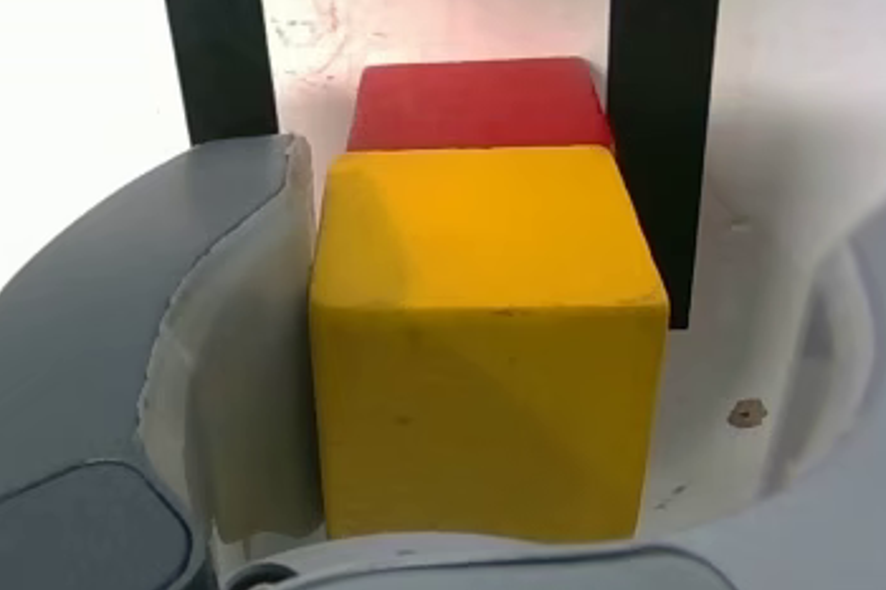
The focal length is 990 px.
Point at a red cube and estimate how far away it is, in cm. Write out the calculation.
Pixel: (477, 102)
Opposite edges: (355, 106), (600, 103)
Size in pixels = sqrt((600 - 355)^2 + (106 - 103)^2) = 245 px
Physical size: about 4.1 cm
Depth = focal length * physical size / size in pixels = 990 * 4.1 / 245 = 16.6 cm
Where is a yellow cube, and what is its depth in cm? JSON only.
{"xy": [489, 343], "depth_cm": 11.4}
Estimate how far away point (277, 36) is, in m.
0.18
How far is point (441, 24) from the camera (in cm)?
17.7
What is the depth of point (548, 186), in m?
0.13
